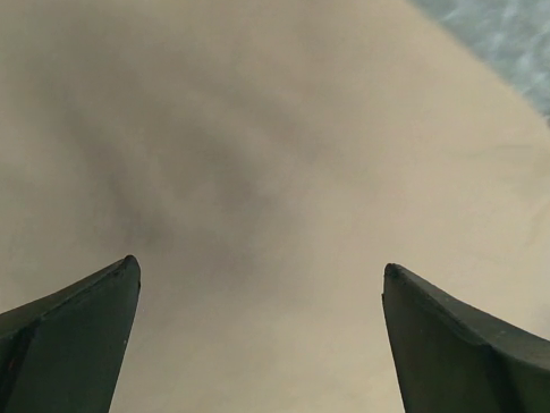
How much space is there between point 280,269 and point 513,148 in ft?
0.65

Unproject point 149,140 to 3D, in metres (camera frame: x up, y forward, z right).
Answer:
(0.031, 0.210, -0.059)

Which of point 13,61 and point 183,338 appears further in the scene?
point 183,338

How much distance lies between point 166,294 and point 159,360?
4.5 centimetres

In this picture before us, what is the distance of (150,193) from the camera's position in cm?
22.0

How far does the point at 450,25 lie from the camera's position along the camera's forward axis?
26.1cm

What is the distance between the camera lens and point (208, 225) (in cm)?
24.0

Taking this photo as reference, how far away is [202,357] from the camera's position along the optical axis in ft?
0.89

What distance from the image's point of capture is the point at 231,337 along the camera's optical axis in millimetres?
275

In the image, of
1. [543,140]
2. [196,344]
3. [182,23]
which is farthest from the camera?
[543,140]

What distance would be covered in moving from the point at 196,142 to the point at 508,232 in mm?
274

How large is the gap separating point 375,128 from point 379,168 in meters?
0.03

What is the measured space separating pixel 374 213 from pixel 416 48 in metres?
0.10

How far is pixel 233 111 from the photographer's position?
22.3 centimetres

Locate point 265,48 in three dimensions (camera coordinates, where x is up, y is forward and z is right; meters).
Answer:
(0.077, 0.219, -0.004)

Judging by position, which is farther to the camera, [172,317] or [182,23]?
[172,317]

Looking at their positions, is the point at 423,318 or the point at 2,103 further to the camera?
the point at 2,103

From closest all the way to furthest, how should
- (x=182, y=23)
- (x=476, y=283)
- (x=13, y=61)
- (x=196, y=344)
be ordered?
1. (x=13, y=61)
2. (x=182, y=23)
3. (x=196, y=344)
4. (x=476, y=283)

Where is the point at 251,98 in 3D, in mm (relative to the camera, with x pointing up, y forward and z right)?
(54, 225, -12)

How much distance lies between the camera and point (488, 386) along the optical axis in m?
0.07

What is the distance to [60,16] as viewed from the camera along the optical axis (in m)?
0.18

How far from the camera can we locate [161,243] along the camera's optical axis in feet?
0.76

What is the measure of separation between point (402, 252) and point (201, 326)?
148mm
